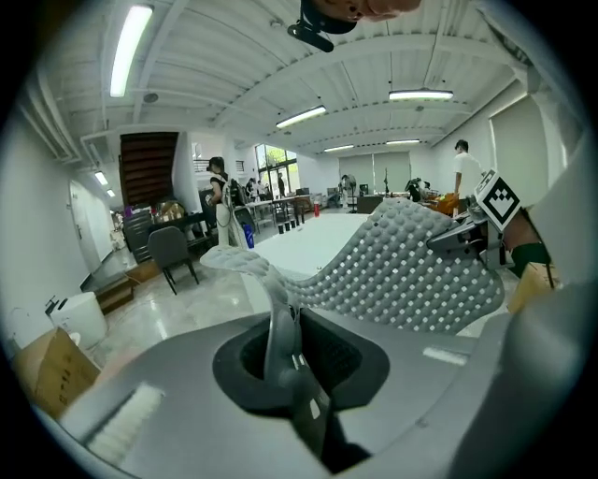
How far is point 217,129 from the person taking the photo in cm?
240.5

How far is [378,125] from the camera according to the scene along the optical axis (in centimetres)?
323.3

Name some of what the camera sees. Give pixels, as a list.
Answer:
- mat (403, 271)

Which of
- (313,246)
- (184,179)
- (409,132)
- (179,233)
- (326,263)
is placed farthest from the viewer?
(409,132)

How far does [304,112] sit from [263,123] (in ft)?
4.22

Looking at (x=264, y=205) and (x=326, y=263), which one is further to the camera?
(x=264, y=205)

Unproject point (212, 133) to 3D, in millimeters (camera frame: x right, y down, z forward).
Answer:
(-1838, -2288, 2369)

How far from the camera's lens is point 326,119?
300.4cm

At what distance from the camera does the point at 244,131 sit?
3025 mm

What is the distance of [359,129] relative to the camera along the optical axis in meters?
3.59

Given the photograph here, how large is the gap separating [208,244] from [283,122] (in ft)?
10.03

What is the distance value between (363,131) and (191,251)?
5.88 metres

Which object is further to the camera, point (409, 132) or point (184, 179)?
point (409, 132)

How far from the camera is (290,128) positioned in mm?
3417

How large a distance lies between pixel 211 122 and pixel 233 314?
3590mm

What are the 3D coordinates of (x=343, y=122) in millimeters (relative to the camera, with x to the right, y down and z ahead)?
(1280, -3238, 3161)

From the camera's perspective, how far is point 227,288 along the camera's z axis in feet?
4.70

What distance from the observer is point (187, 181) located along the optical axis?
2474mm
